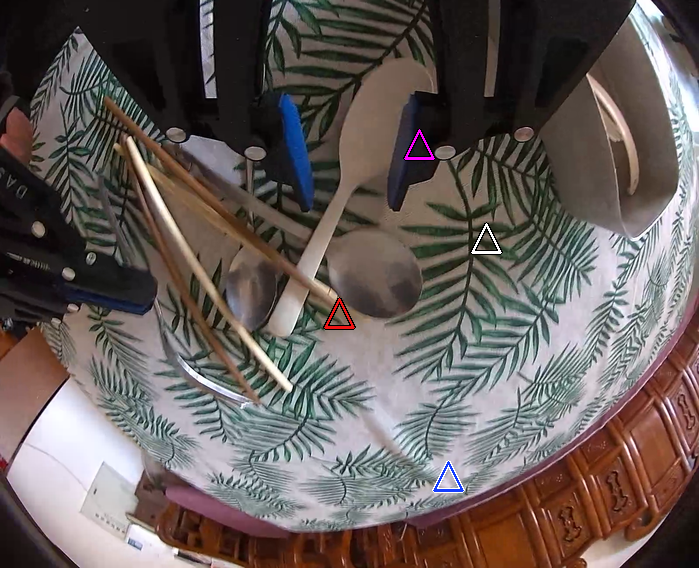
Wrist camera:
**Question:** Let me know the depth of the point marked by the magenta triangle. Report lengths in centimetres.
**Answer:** 7.3

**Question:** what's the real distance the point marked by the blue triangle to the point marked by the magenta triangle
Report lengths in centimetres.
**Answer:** 36.5

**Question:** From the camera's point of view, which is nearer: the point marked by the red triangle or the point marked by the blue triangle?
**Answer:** point marked by the red triangle

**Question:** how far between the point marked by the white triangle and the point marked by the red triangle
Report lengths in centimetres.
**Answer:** 9.5

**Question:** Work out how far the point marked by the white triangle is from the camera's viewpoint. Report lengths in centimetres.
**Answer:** 13.8

